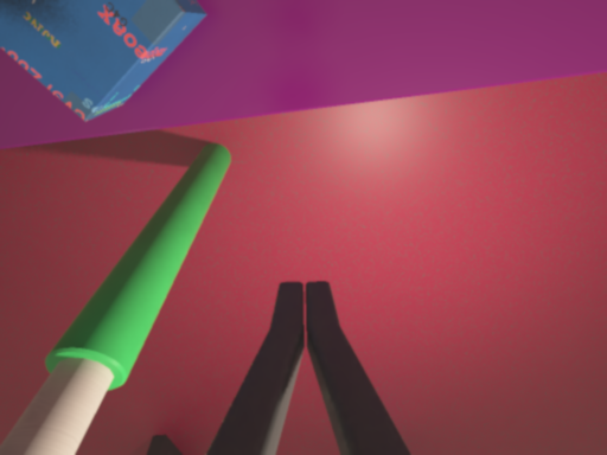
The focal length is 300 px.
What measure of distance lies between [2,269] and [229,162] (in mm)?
1052

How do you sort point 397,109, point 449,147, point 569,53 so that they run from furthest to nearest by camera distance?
1. point 449,147
2. point 397,109
3. point 569,53

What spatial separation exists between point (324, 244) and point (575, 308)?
48.24 inches

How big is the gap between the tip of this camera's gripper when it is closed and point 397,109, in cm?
87.4

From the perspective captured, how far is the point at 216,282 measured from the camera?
4.064 feet

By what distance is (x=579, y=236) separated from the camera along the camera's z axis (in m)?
1.136

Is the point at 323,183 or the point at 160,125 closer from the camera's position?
the point at 160,125

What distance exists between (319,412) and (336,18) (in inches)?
84.39

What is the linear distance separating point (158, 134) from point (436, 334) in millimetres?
1460

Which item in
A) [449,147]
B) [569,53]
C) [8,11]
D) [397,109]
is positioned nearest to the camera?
[8,11]

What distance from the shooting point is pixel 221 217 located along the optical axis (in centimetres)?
106.1

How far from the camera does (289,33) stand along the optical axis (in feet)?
0.614

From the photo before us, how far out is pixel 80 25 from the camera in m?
0.145

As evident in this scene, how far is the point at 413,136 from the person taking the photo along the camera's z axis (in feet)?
2.988

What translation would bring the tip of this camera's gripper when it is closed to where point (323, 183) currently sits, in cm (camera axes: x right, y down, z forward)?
(6.4, -17.4, 87.3)

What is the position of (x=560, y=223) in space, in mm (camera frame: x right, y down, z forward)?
(942, -15, 1101)

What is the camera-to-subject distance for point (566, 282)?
4.180ft

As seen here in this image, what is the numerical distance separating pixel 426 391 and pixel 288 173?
158.7cm

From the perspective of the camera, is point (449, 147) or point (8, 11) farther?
point (449, 147)

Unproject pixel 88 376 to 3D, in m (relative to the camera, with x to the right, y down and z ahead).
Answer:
(-0.238, 0.164, 0.331)

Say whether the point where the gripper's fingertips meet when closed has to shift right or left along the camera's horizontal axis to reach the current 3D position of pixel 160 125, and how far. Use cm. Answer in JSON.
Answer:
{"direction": "left", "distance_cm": 10.4}

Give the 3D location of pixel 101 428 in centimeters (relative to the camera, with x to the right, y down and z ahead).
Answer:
(-131.8, 131.0, 195.6)

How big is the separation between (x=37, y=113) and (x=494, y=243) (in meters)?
1.321

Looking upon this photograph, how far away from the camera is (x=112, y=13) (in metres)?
0.143

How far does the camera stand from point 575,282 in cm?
127.5
